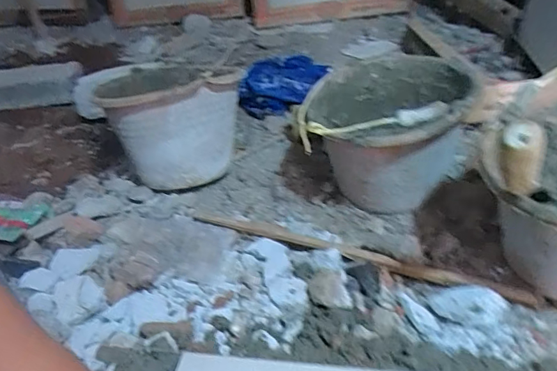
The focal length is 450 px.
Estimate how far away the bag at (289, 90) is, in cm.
118.3
